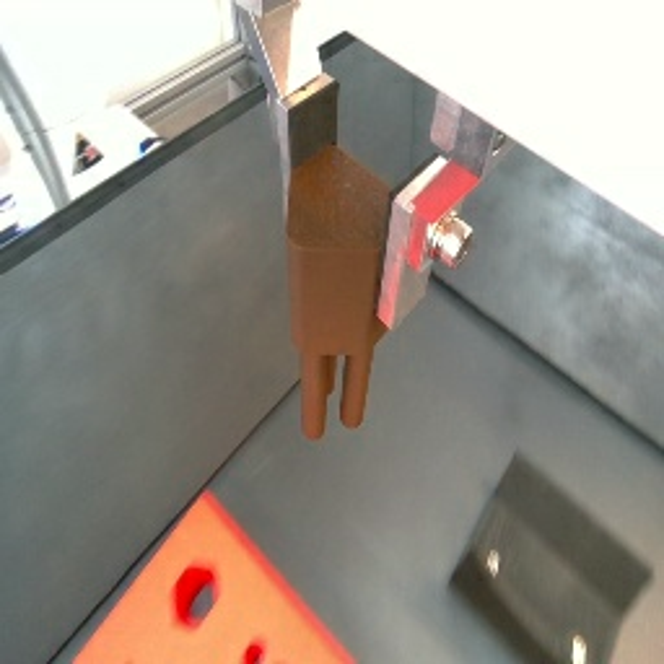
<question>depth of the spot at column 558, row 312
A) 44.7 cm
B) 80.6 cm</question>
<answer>A</answer>
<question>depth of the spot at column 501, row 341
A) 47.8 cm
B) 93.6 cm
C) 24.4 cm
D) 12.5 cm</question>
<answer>A</answer>
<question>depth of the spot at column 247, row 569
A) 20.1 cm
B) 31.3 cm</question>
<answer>B</answer>
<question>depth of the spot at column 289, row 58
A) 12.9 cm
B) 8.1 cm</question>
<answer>A</answer>
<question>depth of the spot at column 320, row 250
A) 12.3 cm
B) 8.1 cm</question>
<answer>A</answer>
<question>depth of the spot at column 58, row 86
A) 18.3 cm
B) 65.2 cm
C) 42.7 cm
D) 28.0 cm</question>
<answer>C</answer>
